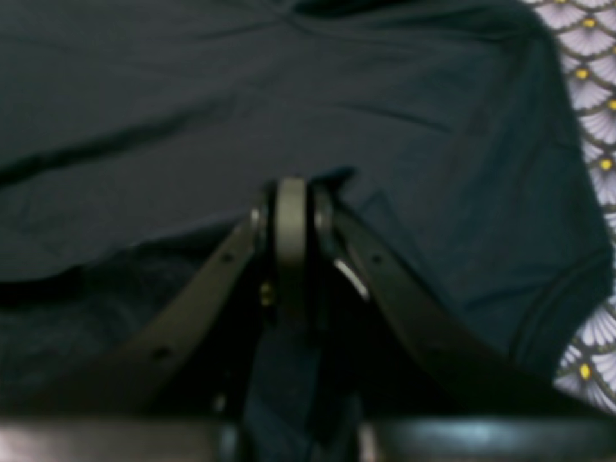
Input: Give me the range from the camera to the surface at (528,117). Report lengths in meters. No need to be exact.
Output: about 0.22 m
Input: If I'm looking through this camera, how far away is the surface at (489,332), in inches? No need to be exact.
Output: about 7 in
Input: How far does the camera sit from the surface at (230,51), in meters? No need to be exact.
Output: about 0.27 m
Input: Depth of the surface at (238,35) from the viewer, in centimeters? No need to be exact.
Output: about 27 cm
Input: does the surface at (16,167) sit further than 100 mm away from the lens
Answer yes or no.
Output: yes
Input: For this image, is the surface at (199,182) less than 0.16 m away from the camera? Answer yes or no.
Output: no
